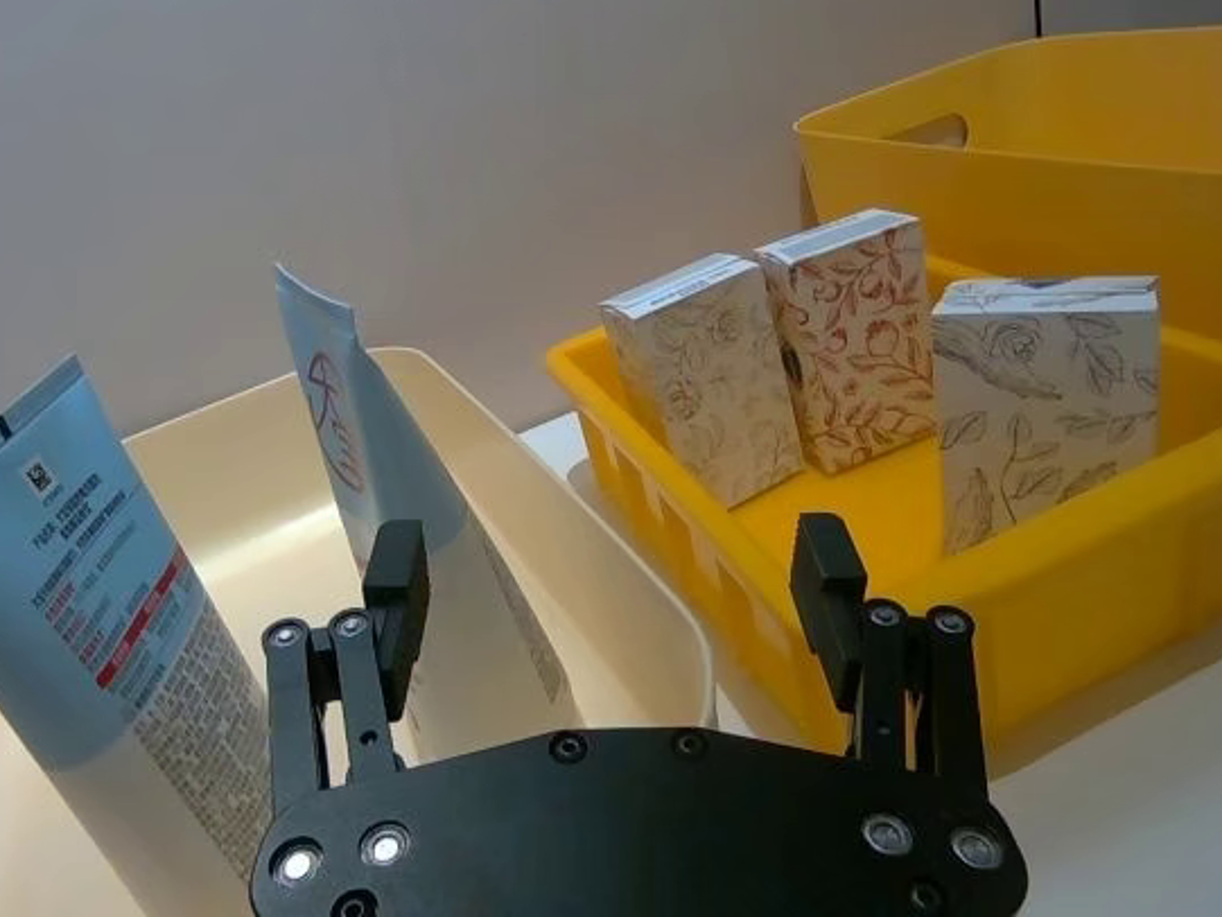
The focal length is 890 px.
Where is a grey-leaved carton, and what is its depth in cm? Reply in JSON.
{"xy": [1040, 400], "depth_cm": 27.4}
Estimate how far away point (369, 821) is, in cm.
11.3
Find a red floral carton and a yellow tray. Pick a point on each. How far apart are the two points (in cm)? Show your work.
Red floral carton: pixel (852, 342), depth ≈ 37.0 cm
Yellow tray: pixel (1130, 552), depth ≈ 23.6 cm
Gap in the image plane ≈ 7.1 cm
Depth gap = 37.0 − 23.6 = 13.4 cm
Total distance = √(gap in the image plane² + depth gap²) = √(7.1² + 13.4²) = 15.2 cm
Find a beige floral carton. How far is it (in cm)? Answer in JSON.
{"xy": [703, 378], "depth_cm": 36.3}
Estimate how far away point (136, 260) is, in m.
0.420
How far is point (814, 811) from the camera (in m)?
0.112
